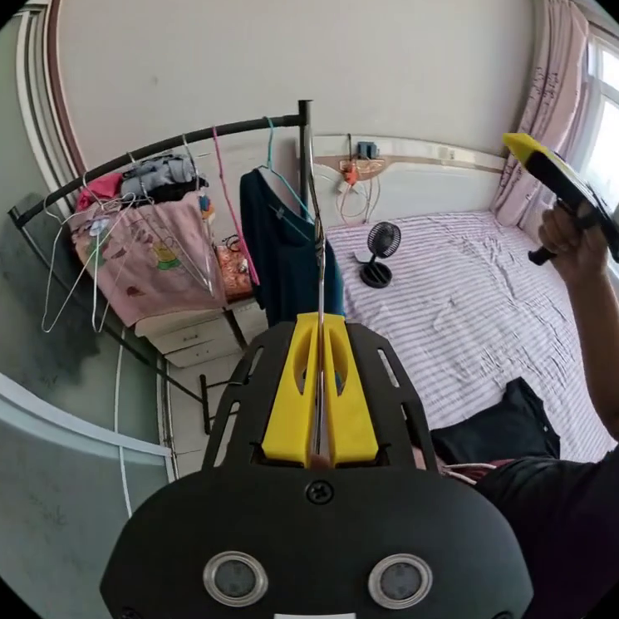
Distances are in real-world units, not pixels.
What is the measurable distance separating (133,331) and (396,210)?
2.144 meters

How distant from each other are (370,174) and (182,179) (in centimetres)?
113.8

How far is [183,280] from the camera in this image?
47.46 inches

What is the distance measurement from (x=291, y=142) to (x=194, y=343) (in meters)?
1.442

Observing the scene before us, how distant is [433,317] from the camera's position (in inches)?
45.34

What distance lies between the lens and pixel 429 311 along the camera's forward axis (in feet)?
3.860

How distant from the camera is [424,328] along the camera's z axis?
1.109 metres

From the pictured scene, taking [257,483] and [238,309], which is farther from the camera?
[238,309]

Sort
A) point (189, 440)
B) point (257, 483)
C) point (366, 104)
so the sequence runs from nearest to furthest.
point (257, 483) → point (366, 104) → point (189, 440)

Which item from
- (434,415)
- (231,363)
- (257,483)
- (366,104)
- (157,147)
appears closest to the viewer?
(257,483)

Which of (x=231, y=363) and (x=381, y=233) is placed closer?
(x=381, y=233)

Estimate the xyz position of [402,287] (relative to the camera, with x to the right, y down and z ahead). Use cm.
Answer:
(53.1, -12.5, 127.3)

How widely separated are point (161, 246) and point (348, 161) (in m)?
1.185

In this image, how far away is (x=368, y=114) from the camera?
1.125 meters

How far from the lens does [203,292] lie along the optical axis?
4.070 ft

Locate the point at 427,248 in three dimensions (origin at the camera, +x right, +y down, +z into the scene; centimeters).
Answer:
(82.8, -42.8, 149.5)

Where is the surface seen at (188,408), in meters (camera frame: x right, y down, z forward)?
(-0.876, 0.707, 1.468)

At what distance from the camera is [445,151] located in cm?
137.2

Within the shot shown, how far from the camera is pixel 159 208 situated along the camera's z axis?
0.904 meters

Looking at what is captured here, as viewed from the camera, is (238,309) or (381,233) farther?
(238,309)

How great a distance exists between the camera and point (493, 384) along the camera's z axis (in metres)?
0.911

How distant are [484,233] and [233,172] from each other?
205.5cm

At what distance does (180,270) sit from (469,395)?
5.196 feet
